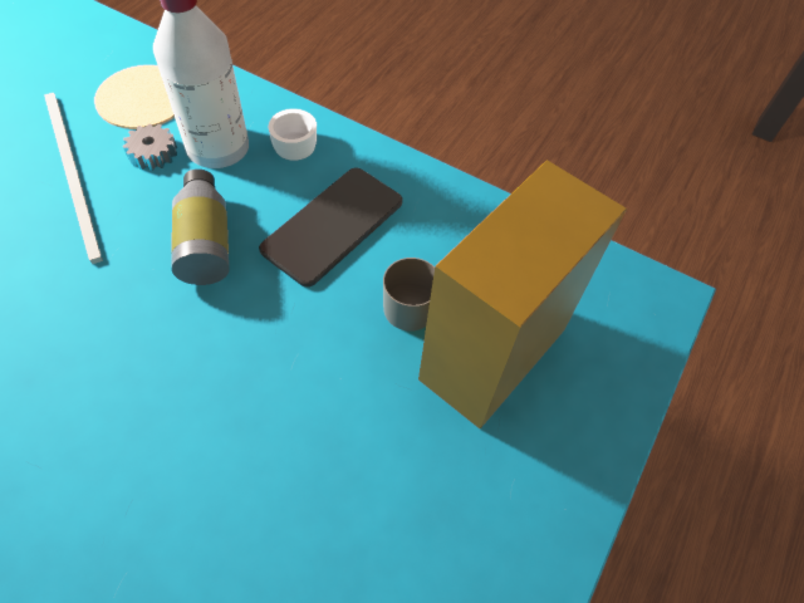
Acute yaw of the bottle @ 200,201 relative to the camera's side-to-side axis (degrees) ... 80
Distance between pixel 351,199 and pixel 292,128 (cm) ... 12
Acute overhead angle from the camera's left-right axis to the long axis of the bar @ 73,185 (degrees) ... 65
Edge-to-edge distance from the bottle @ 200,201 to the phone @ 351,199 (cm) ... 3
